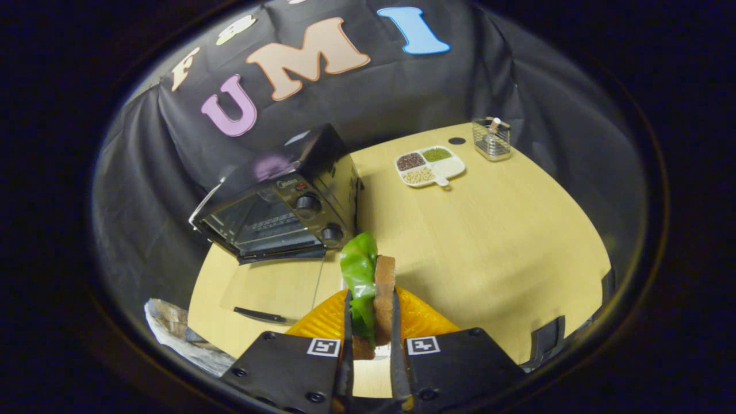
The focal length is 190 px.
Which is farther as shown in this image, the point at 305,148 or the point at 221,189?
the point at 221,189

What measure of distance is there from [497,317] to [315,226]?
1.012ft

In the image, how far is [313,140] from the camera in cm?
27.6

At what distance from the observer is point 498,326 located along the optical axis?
0.540 feet

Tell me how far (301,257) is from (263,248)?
0.11 metres

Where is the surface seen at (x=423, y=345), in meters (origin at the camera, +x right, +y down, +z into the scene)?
(0.022, 0.065, 0.060)

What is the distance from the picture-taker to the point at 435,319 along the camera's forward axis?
0.284 feet

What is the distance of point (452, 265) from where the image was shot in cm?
25.3

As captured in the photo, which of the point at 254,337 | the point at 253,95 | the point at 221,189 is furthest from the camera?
the point at 253,95

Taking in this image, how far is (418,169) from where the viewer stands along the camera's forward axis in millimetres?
402

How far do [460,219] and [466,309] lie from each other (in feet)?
0.56

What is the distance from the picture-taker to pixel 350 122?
57.5cm

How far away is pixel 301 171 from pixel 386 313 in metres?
0.19

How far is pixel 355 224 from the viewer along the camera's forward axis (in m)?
0.33

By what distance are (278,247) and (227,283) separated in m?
0.24

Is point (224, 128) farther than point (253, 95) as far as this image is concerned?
Yes

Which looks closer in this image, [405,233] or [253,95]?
[405,233]

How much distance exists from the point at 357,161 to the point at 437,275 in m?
0.43

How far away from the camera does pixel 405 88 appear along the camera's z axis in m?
0.46

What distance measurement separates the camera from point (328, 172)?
27.5 cm

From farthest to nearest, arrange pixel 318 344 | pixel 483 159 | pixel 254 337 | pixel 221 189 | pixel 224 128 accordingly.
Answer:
1. pixel 224 128
2. pixel 483 159
3. pixel 221 189
4. pixel 254 337
5. pixel 318 344

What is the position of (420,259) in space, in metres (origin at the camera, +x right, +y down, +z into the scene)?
(0.074, 0.079, 0.276)

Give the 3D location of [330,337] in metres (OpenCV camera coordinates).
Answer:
(-0.021, 0.071, 0.074)
